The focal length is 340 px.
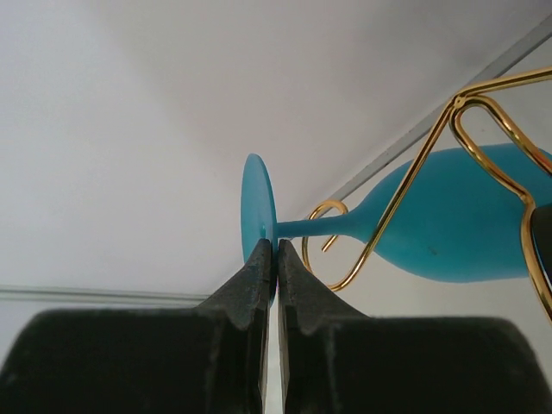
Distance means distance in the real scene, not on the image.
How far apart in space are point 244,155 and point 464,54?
1.088 ft

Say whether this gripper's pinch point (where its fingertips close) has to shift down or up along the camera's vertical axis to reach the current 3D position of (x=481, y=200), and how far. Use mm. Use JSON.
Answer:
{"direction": "up", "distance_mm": 20}

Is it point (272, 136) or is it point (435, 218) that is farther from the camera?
point (272, 136)

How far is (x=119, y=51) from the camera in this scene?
35.8 centimetres

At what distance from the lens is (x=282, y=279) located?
0.100 meters

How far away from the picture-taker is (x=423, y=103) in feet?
1.615

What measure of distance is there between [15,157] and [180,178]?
0.736ft

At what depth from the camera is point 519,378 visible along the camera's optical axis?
0.102ft

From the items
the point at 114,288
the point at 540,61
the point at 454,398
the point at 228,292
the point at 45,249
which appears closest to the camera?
the point at 454,398

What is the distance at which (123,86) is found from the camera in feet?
1.298

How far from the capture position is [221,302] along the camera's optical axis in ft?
0.266

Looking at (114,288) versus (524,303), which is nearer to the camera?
(524,303)

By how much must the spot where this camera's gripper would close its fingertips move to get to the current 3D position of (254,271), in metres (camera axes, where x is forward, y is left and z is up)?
(-0.045, 0.006, -0.003)

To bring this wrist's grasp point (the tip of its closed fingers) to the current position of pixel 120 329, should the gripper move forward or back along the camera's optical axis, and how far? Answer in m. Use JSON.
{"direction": "back", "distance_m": 0.116}

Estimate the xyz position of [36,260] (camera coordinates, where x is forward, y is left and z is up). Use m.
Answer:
(0.712, 0.517, -0.114)

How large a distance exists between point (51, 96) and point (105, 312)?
45.6 centimetres

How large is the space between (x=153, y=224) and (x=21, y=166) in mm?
241

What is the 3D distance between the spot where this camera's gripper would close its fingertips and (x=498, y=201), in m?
0.107

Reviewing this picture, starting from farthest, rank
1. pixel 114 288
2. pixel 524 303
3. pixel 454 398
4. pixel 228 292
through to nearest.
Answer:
pixel 114 288, pixel 524 303, pixel 228 292, pixel 454 398

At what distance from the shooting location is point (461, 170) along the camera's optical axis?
0.163 m

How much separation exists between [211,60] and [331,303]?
1.213 feet

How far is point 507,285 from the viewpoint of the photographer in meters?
0.371

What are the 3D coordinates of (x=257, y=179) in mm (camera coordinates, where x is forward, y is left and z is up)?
(165, 10, 13)

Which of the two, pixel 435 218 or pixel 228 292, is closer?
pixel 228 292

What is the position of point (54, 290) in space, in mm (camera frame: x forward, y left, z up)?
(855, 575, -214)

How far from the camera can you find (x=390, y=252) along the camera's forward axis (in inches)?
6.72

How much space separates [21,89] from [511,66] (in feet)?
1.920
